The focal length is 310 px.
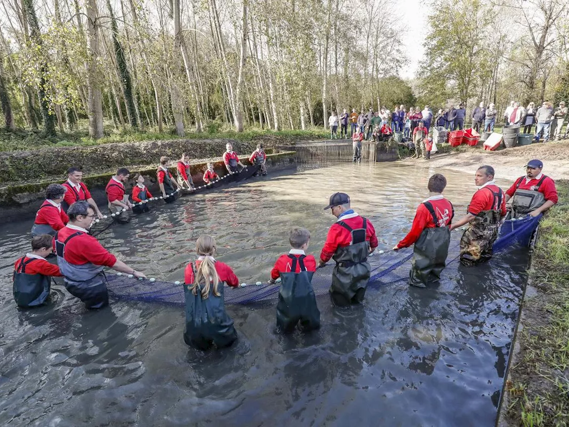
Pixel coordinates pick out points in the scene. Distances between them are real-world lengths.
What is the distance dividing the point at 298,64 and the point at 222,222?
779 inches

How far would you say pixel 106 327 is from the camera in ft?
13.5

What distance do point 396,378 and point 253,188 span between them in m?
10.3

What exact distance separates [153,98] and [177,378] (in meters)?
33.1

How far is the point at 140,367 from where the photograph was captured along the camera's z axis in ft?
11.2

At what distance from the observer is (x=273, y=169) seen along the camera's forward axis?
56.5ft

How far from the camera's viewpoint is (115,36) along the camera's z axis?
54.6 feet

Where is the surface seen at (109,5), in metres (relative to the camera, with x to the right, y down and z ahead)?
(-10.75, -12.85, 19.27)

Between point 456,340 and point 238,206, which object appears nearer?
point 456,340

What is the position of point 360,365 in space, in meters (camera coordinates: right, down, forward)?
(0.82, 1.63, 3.27)

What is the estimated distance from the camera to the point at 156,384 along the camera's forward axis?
314 cm

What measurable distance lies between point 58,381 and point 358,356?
3155 millimetres

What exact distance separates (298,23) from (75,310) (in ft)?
82.7

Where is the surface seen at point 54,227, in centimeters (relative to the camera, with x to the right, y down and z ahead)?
(-408, 25, 557)

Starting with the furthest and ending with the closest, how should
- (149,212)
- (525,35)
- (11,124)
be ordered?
(525,35) > (11,124) > (149,212)

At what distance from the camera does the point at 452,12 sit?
2442cm

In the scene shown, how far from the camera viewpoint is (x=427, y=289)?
4.59 meters

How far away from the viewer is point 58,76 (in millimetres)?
11361

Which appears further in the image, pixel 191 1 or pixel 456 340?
pixel 191 1

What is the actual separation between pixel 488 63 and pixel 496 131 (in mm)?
8674

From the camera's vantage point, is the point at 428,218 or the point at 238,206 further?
the point at 238,206

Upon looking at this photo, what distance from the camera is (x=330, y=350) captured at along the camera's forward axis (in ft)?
11.5

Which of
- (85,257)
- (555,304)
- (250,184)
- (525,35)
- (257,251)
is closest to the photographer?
(555,304)
